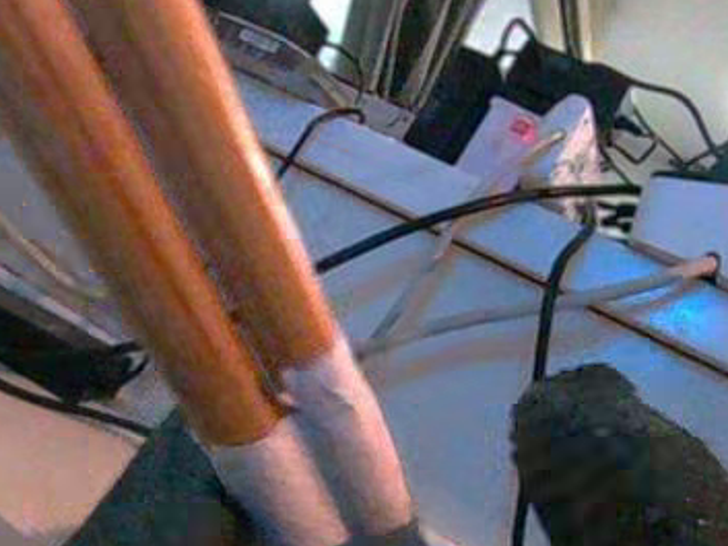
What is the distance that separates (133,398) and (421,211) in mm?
223

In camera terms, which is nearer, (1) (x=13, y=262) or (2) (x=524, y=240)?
(2) (x=524, y=240)

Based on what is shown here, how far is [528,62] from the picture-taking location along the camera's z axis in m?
0.55

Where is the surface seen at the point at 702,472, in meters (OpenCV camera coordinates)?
(0.031, 0.019, 0.075)

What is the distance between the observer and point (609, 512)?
0.08 metres

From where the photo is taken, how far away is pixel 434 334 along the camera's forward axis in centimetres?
47.5

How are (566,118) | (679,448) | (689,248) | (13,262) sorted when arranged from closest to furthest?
(679,448) < (689,248) < (566,118) < (13,262)

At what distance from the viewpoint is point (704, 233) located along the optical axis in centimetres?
42.1

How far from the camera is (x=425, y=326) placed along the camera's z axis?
43.9 centimetres

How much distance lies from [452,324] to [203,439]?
1.210 ft

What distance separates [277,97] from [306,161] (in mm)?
47

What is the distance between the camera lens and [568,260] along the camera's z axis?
41.0cm

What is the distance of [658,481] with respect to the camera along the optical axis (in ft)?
0.24

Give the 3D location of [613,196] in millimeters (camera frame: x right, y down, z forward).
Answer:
(147, -44, 493)

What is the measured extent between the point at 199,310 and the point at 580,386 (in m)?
0.06

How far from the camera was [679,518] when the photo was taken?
70 millimetres

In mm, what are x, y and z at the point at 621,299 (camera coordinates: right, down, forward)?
(139, 15, 445)

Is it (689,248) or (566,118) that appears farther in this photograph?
(566,118)

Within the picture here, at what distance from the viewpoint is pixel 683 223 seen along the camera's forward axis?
42.6 cm

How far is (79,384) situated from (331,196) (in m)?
0.20

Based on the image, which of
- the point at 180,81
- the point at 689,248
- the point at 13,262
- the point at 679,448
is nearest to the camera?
the point at 180,81

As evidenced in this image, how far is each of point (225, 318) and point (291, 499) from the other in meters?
0.02

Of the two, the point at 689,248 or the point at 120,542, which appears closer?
the point at 120,542
